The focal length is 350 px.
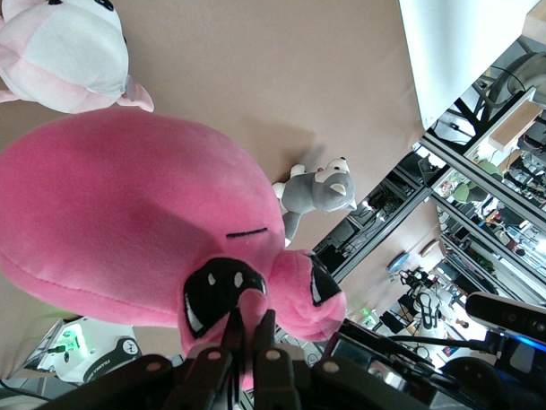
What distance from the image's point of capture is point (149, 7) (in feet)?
1.494

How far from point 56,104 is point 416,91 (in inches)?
38.72

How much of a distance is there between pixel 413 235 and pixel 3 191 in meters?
2.368

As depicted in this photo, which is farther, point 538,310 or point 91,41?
point 91,41

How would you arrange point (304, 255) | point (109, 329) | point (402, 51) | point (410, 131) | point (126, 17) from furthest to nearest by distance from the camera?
point (410, 131)
point (402, 51)
point (109, 329)
point (126, 17)
point (304, 255)

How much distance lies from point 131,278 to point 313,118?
0.715 metres

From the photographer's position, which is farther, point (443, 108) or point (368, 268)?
point (368, 268)

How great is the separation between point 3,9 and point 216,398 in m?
0.451

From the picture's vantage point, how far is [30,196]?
0.163 meters

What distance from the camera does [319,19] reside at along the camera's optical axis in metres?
0.637

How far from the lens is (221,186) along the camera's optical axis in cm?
19.0

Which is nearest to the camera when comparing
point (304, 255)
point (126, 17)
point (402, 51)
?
point (304, 255)

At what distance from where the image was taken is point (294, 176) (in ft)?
2.934

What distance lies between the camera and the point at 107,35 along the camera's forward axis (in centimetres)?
30.6

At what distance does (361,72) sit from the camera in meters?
0.816

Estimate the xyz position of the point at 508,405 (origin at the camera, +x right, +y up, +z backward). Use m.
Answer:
(0.158, -0.134, -0.228)

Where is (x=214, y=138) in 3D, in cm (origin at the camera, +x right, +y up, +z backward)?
(-3.5, 4.0, -20.9)

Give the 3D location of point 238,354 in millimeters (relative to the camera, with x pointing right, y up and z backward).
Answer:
(-13, -56, -128)

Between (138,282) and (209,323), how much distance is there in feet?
0.143

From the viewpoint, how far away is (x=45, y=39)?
282 millimetres

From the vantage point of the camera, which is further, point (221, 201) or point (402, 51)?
point (402, 51)

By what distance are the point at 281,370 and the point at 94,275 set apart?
0.108 m

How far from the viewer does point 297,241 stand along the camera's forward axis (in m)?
1.241
